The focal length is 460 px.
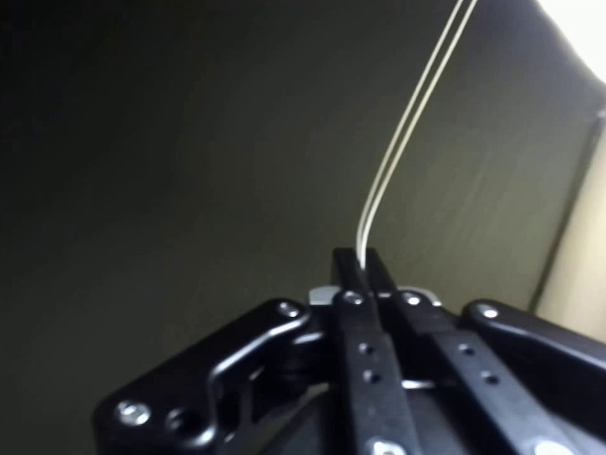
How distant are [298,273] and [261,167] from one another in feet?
0.236

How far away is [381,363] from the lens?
0.307 feet

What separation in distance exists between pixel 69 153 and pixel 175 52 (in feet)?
0.337

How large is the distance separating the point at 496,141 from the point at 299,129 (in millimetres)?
112

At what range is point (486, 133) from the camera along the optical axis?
269 mm

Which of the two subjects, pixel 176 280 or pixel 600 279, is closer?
pixel 600 279

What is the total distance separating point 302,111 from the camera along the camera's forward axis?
292mm

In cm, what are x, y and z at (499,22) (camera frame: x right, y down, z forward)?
(12.0, -12.7, 29.7)

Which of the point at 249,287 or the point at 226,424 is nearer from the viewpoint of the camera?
the point at 226,424

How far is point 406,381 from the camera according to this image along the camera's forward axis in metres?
0.101

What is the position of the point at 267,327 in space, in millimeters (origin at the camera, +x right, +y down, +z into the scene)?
(-9, 24, 111)

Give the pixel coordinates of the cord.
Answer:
[409,128]

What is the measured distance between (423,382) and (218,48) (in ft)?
0.930

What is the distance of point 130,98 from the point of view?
1.024ft

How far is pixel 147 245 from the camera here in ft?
0.873

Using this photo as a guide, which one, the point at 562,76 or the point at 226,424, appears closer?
the point at 226,424

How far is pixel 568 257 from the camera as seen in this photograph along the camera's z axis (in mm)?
228

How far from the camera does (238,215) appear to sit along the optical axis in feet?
0.881
